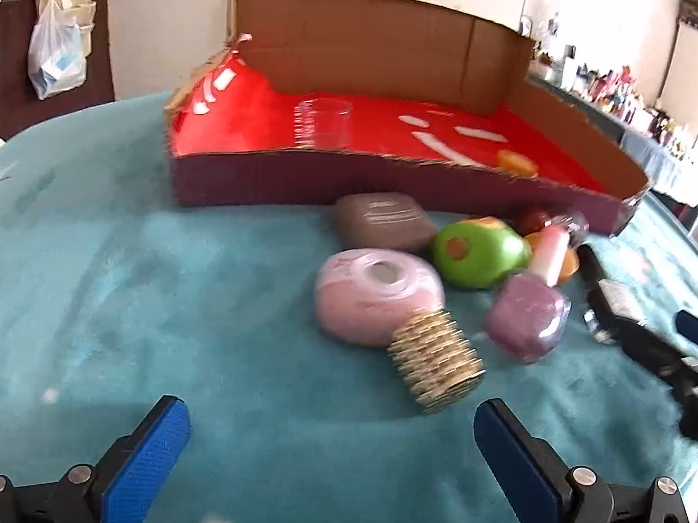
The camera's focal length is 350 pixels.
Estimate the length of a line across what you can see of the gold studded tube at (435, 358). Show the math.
True size ≈ 2.8 cm
Endpoints: (403, 381), (465, 337)
Apparent size = sqrt((465 - 403)^2 + (381 - 337)^2) = 76 px
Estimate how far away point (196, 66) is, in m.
1.085
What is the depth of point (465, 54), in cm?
32.8
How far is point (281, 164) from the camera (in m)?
0.172
